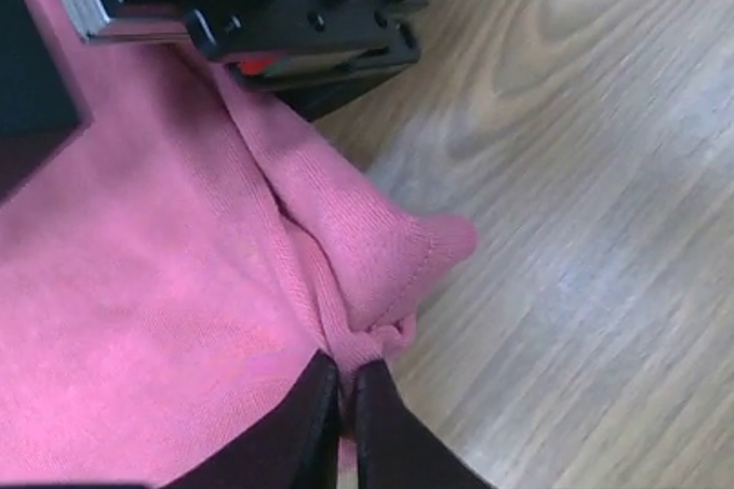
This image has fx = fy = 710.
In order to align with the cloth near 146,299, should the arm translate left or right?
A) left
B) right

A

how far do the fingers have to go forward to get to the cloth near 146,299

19 millimetres.

